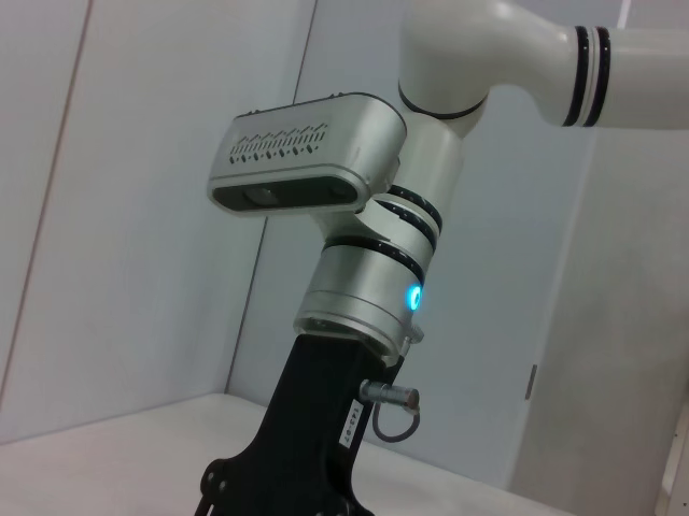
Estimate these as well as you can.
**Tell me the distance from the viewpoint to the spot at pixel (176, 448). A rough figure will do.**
67 centimetres

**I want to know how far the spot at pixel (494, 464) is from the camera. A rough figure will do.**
80 centimetres

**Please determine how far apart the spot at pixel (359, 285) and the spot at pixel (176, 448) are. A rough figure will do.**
39 centimetres

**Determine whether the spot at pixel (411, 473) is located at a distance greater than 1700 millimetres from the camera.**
No

